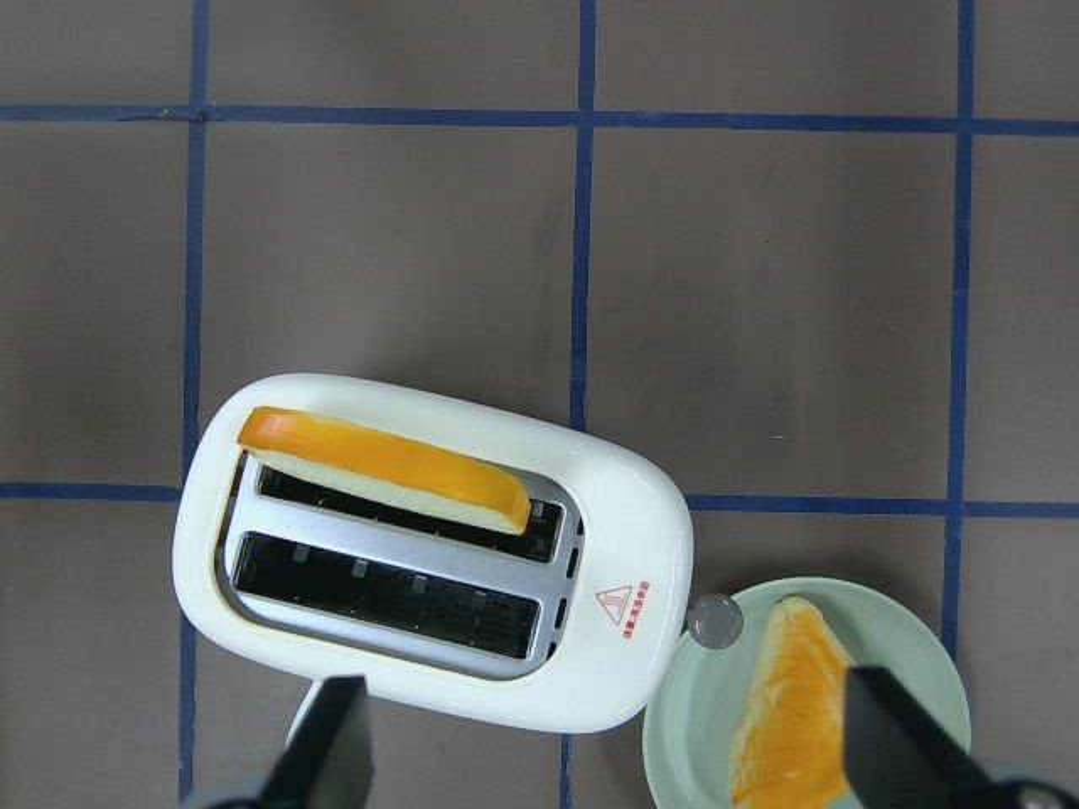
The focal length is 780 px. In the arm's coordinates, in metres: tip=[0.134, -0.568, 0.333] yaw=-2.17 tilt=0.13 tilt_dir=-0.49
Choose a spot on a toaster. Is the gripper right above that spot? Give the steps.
Toaster: at (545, 627)
Spot straight below the gripper: (579, 555)
Gap right in the image ≈ -0.015 m
Gap up in the image ≈ -0.031 m
Image right, in the arm's axes = (cos(yaw), sin(yaw)) = (cos(-2.17), sin(-2.17)) = (-0.564, -0.826)
Image up, in the arm's axes = (-sin(yaw), cos(yaw)) = (0.826, -0.564)
Move = gap right · image right + gap up · image up = -0.015 · (-0.564, -0.826) + (-0.031) · (0.826, -0.564) = (-0.017, 0.030) m
Goal = tip + move = (0.134, -0.568) + (-0.017, 0.030) = (0.117, -0.538) m
Distance to move = √((-0.017)² + 0.030²) = 0.034 m
Lined up (within 0.02 m)? 0.034 ≥ 0.02, so no
